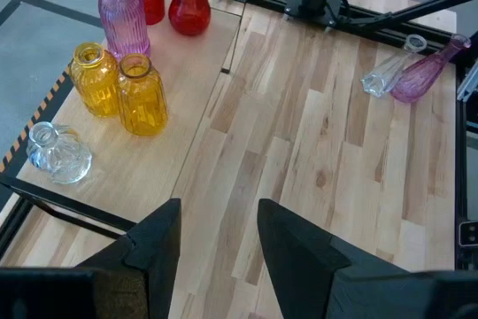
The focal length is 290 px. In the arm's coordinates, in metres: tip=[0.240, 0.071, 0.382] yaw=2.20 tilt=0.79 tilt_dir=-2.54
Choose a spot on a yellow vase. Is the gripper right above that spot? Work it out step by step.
Yellow vase: at (94, 67)
Spot straight below the gripper: (198, 278)
Offset right in the image ≈ -0.126 m
Offset up in the image ≈ 0.211 m
Image right, in the arm's axes = (cos(yaw), sin(yaw)) = (cos(2.20), sin(2.20)) = (-0.589, 0.808)
Image up, in the arm's axes = (-sin(yaw), cos(yaw)) = (-0.808, -0.589)
Move = offset right * image right + offset up * image up = -0.126 * (-0.589, 0.808) + 0.211 * (-0.808, -0.589) = (-0.096, -0.226) m
Goal = tip + move = (0.240, 0.071) + (-0.096, -0.226) = (0.144, -0.155) m
Distance to move = sqrt((-0.096)^2 + (-0.226)^2) = 0.246 m
Lined up (within 0.02 m)? 0.246 >= 0.02, so no
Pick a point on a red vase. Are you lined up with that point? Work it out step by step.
Red vase: at (190, 22)
Spot straight below the gripper: (198, 278)
Offset right in the image ≈ -0.014 m
Offset up in the image ≈ 0.364 m
Image right, in the arm's axes = (cos(yaw), sin(yaw)) = (cos(2.20), sin(2.20)) = (-0.589, 0.808)
Image up, in the arm's axes = (-sin(yaw), cos(yaw)) = (-0.808, -0.589)
Move = offset right * image right + offset up * image up = -0.014 * (-0.589, 0.808) + 0.364 * (-0.808, -0.589) = (-0.286, -0.226) m
Goal = tip + move = (0.240, 0.071) + (-0.286, -0.226) = (-0.046, -0.155) m
Distance to move = sqrt((-0.286)^2 + (-0.226)^2) = 0.365 m
Lined up (within 0.02 m)? 0.365 >= 0.02, so no
